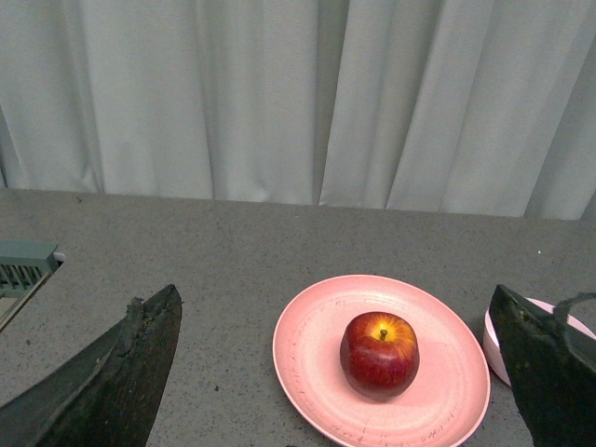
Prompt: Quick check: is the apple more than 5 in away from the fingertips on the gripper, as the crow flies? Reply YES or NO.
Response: YES

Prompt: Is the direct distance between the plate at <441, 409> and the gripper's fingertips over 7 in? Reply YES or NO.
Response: YES

